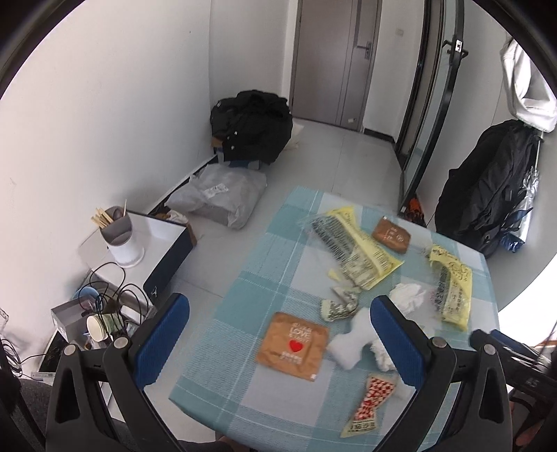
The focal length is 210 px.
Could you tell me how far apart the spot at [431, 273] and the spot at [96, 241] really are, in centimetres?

Roughly 96.9 centimeters.

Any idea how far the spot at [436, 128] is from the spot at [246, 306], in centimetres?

Roughly 100.1 centimeters.

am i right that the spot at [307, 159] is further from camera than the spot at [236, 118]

Yes.

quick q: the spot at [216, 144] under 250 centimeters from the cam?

Yes.

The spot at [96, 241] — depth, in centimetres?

Roughly 58.8 centimeters.

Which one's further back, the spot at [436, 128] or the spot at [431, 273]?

The spot at [436, 128].

